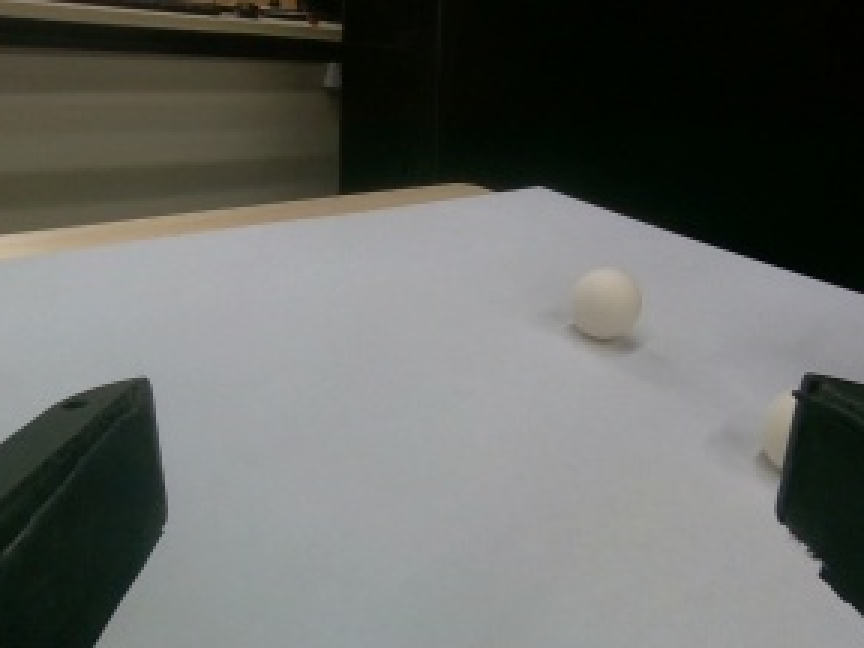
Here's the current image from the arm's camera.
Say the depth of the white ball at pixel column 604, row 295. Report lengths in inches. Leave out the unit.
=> 13.9
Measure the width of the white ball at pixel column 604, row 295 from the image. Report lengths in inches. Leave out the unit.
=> 1.4
